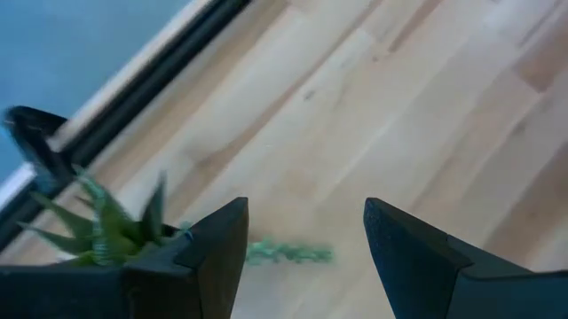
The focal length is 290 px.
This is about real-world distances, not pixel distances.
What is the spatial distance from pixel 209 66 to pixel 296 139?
0.111 meters

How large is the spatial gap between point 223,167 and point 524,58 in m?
0.314

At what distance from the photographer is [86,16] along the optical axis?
598 mm

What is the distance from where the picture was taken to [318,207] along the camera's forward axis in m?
0.264

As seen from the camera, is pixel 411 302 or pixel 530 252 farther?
pixel 530 252

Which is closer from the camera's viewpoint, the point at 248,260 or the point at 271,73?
the point at 248,260

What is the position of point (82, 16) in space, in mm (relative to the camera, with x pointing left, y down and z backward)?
(429, -308, -599)

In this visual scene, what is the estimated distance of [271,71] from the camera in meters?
0.278

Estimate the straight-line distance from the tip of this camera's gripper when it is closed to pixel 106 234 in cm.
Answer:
11.4

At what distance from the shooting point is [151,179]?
265 mm

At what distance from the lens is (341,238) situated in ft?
0.855

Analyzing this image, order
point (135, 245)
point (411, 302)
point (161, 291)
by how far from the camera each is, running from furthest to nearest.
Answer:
point (135, 245) → point (411, 302) → point (161, 291)

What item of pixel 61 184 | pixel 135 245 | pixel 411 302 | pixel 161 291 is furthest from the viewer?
pixel 61 184

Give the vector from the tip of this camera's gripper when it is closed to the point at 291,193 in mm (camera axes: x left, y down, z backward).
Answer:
(5, 10, -155)

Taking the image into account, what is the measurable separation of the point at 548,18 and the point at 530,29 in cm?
2.3

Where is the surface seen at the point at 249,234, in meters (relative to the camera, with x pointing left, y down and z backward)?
(0.033, 0.065, -0.260)

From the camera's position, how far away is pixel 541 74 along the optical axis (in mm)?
280

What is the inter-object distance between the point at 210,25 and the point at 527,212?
0.346m

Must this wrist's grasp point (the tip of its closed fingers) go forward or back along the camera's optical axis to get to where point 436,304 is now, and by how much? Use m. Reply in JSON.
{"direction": "back", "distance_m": 0.042}

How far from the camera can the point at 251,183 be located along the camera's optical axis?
26.6cm

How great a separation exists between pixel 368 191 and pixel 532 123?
0.175m

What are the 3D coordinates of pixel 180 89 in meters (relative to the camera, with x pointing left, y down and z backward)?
(0.101, -0.070, -0.275)

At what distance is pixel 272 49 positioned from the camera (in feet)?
0.920

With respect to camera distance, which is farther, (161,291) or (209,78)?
(209,78)

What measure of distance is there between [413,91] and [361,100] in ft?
0.168

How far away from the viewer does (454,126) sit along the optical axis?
0.273 m

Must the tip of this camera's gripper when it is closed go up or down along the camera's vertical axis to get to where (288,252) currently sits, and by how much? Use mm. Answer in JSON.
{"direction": "down", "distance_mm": 61}
